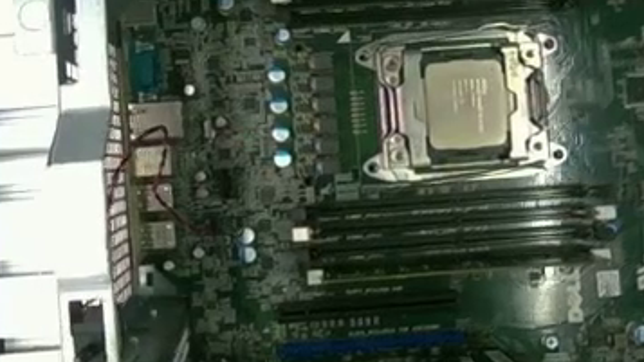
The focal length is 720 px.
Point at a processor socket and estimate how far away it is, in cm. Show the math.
Pixel: (462, 99)
Endpoints: (379, 109), (545, 98)
Apparent span = sqrt((545 - 379)**2 + (109 - 98)**2) = 166 px
Actual span ~ 8.3 cm
Distance = focal length * actual span / apparent span = 720 * 8.3 / 166 = 36.0 cm
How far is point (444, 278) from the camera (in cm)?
35.5
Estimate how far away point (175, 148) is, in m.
0.344
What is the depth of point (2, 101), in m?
0.374
